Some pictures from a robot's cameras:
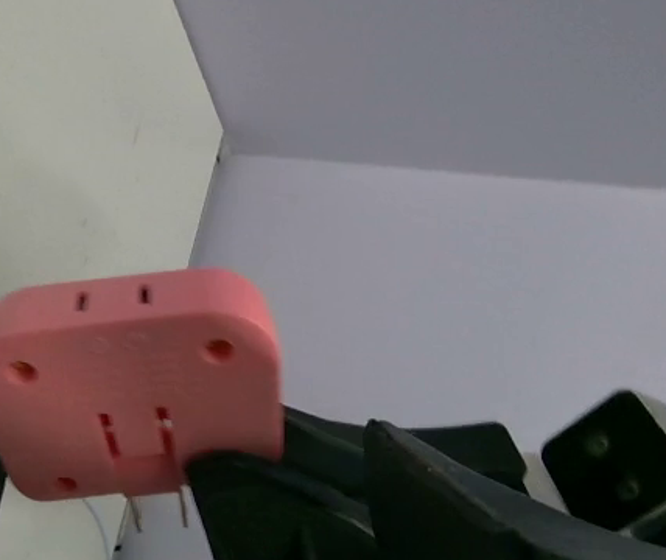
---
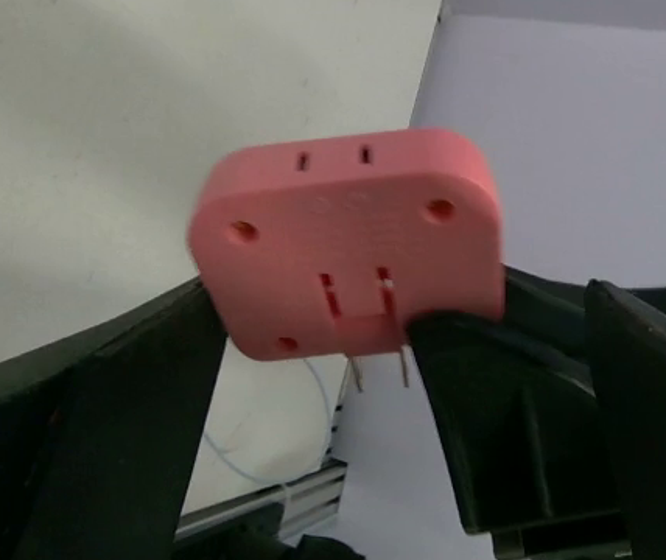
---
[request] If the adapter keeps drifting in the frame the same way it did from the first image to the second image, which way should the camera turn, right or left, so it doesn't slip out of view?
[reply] right
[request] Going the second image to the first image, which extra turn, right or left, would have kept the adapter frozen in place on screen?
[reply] left
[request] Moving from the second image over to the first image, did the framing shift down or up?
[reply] up
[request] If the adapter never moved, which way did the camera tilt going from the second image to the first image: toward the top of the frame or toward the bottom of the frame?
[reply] toward the top of the frame
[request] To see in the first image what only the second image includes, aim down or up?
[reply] down
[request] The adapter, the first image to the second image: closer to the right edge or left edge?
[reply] right edge
